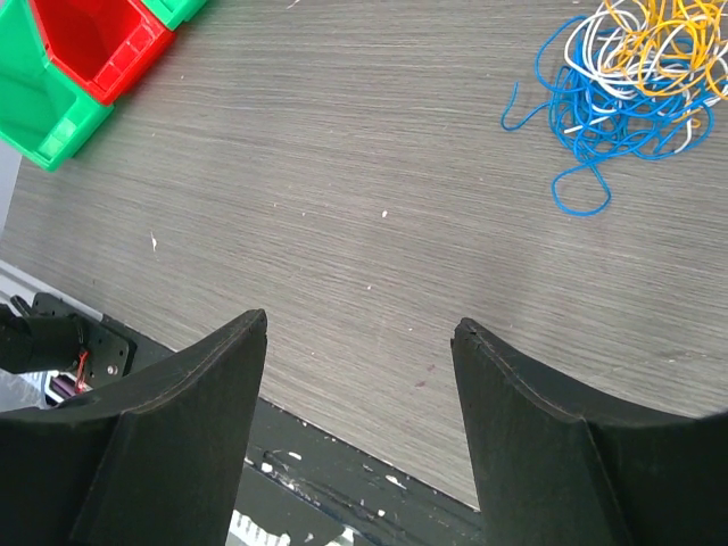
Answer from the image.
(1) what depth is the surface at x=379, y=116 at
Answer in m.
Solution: 0.380m.
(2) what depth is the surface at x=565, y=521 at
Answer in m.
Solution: 0.071m.
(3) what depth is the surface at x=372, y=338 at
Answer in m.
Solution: 0.365m.
